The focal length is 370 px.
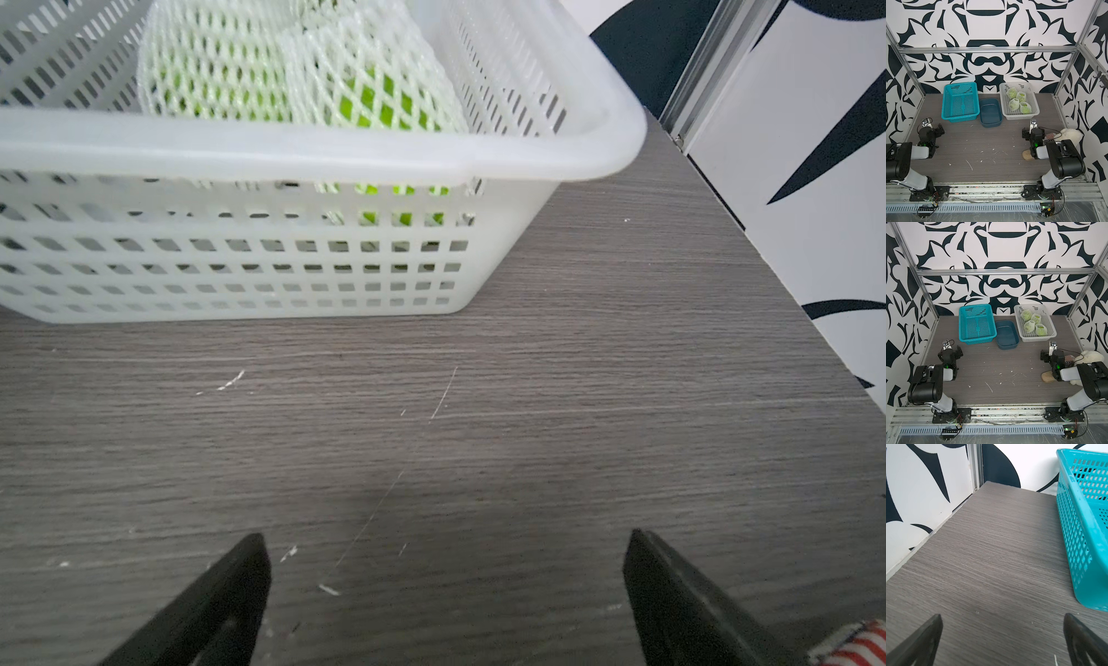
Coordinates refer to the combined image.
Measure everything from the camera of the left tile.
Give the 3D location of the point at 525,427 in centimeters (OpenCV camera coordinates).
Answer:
(3.8, 4.0, 16.5)

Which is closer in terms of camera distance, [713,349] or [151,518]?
[151,518]

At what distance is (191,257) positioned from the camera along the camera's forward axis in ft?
0.445

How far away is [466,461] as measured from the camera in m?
0.155

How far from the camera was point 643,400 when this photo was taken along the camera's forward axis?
7.09 inches

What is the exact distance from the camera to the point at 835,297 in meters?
0.277

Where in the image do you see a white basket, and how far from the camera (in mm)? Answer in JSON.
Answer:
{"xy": [288, 153], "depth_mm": 86}

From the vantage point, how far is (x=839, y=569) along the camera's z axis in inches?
5.58

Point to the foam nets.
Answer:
(220, 75)

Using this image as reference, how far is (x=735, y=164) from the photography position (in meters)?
0.370

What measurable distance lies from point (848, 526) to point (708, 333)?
99mm

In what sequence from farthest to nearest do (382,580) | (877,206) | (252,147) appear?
(877,206) → (382,580) → (252,147)

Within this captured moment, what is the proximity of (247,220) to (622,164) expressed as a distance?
0.116m

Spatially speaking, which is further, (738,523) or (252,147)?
(738,523)

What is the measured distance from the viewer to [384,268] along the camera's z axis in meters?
0.153

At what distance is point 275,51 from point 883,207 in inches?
15.81

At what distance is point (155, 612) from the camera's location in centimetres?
11.9

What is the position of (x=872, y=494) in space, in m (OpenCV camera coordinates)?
(0.197, 0.069, 0.162)

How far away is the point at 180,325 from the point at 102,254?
0.055 metres
